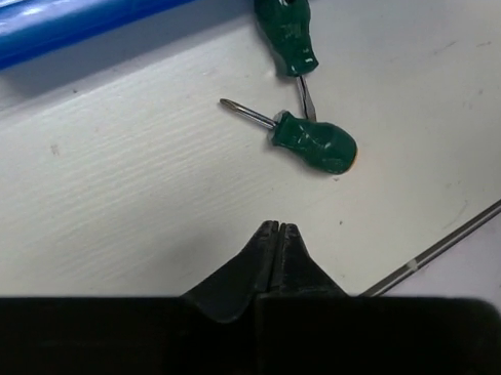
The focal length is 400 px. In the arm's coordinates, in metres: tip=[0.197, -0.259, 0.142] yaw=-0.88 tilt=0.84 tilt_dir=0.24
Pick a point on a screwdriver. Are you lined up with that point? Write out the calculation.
Screwdriver: pixel (320, 142)
Where the gripper would land if lowered vertically: (200, 185)
Gap right in the picture: about 0.073 m
Gap up in the picture: about 0.028 m
Picture right, in the arm's axes = (cos(yaw), sin(yaw)) = (cos(-0.88), sin(-0.88)) = (0.637, -0.771)
Picture up, in the arm's axes = (-sin(yaw), cos(yaw)) = (0.771, 0.637)
Move = gap right * picture right + gap up * picture up = 0.073 * (0.637, -0.771) + 0.028 * (0.771, 0.637) = (0.068, -0.038) m
Goal = tip + move = (0.197, -0.259) + (0.068, -0.038) = (0.265, -0.297) m
Length of the move = sqrt(0.068^2 + (-0.038)^2) = 0.078 m
Lined up (within 0.02 m)? 0.078 >= 0.02, so no
